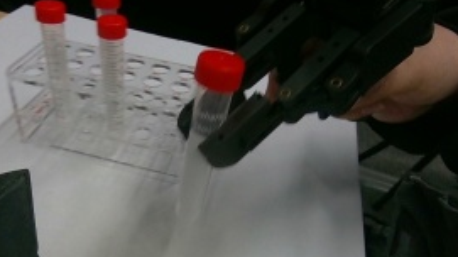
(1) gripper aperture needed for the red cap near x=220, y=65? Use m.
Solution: 0.020 metres.
